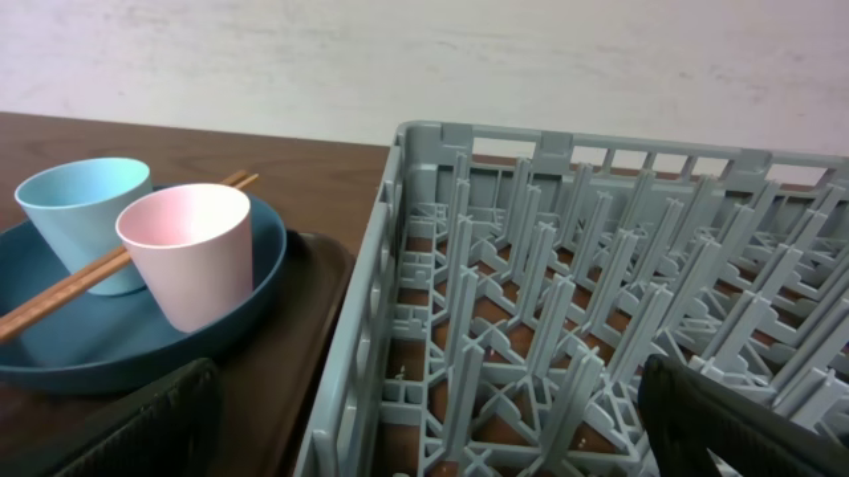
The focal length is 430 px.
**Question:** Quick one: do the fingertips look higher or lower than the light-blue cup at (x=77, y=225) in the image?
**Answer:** lower

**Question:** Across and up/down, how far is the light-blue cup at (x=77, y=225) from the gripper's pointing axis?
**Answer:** 8.7 inches to the left; 1.4 inches down

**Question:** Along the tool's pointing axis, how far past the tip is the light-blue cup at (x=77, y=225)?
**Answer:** 7.0 inches

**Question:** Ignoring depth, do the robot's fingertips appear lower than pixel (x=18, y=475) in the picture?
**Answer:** no

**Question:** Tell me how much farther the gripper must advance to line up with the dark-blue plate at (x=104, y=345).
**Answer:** 6.0 inches

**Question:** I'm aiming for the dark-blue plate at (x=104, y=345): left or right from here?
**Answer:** left

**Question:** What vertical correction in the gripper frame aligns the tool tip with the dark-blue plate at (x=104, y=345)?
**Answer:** 4.4 inches down

